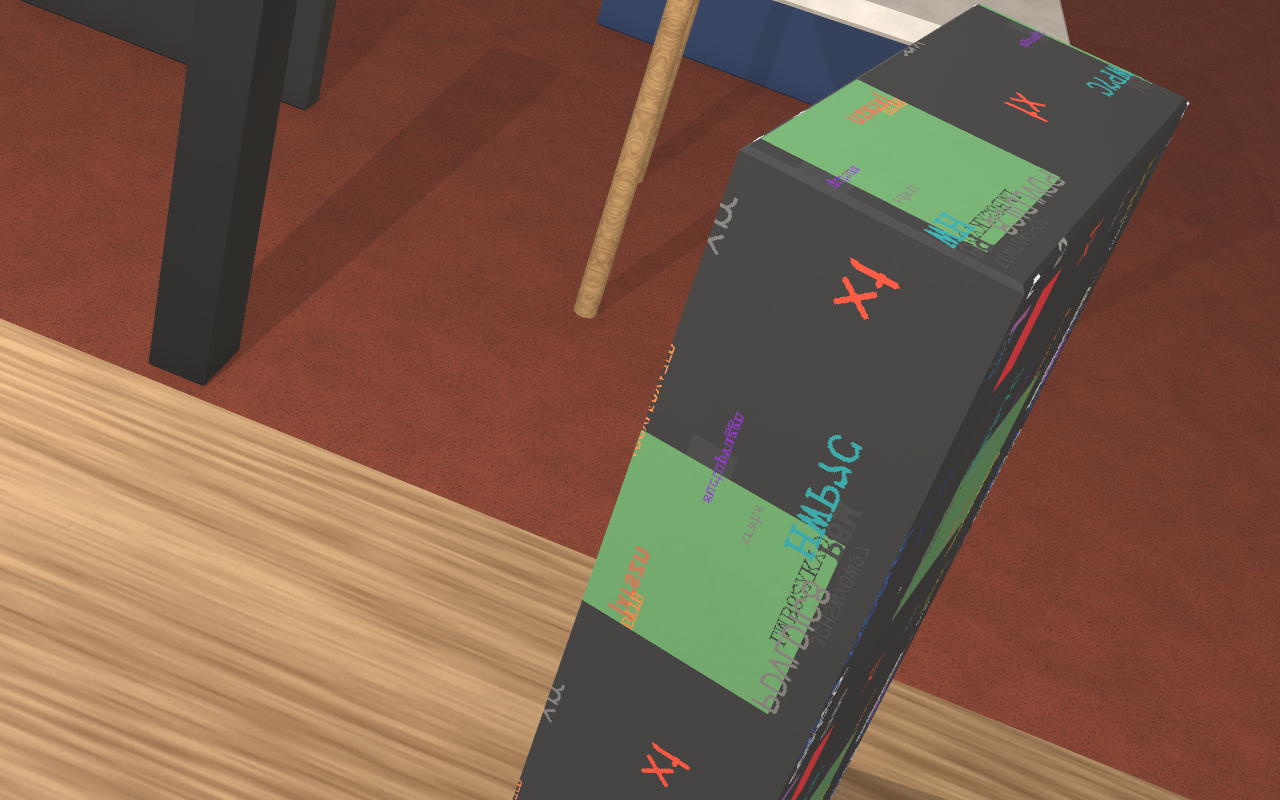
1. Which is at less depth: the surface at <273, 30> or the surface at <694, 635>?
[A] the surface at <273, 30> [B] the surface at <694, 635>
[B] the surface at <694, 635>
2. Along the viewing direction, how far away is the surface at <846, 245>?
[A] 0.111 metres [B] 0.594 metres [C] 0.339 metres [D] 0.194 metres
[D] 0.194 metres
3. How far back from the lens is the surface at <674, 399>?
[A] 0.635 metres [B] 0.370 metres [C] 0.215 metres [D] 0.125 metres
[C] 0.215 metres
